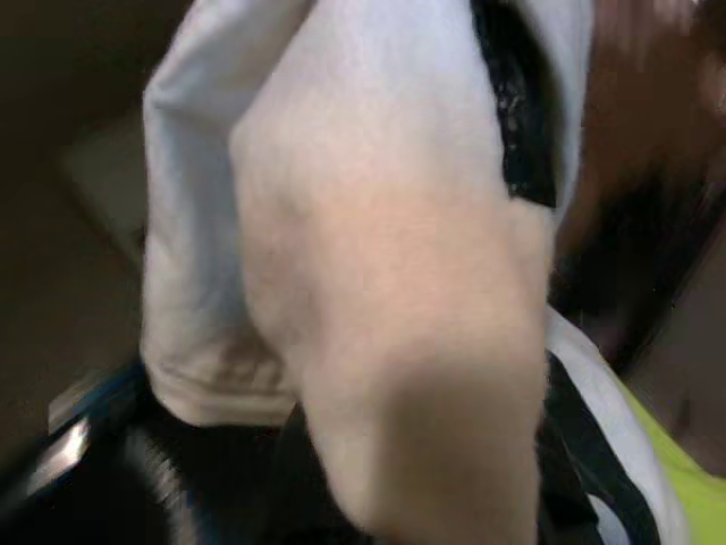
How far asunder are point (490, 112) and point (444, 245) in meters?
0.018

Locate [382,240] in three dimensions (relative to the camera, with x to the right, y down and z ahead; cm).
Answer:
(0.2, -0.4, 5.5)

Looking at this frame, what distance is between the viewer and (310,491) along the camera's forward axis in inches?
2.38

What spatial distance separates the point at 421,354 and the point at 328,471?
2.1 centimetres

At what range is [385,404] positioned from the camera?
56 millimetres

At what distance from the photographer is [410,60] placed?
5.7cm

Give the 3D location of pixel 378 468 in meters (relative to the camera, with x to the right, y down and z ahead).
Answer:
(0.001, 0.025, 0.058)

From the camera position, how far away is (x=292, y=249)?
0.062 meters

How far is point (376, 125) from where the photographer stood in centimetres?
5.5

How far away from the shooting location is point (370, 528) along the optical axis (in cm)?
5.8

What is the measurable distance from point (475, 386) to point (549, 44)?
46 mm

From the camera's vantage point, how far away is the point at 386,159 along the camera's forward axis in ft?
0.179

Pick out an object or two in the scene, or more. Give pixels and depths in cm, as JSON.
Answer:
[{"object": "cloth", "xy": [374, 284], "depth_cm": 5.5}]

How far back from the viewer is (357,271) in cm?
5.6

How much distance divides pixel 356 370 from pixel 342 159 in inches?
1.01
